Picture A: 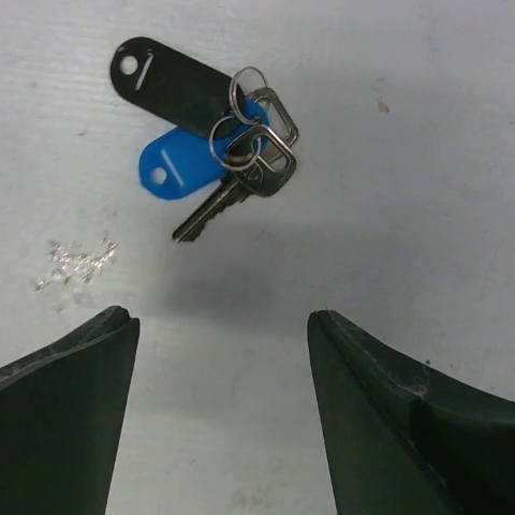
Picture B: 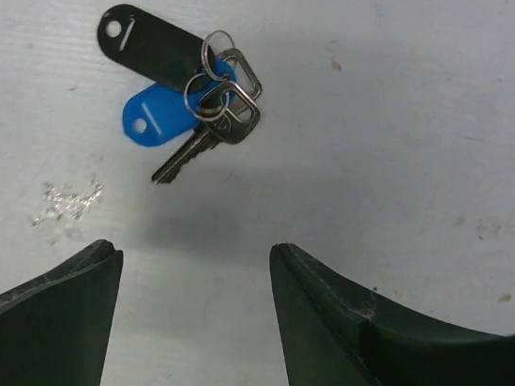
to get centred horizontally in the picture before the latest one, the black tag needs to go right.
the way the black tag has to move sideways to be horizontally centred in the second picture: right.
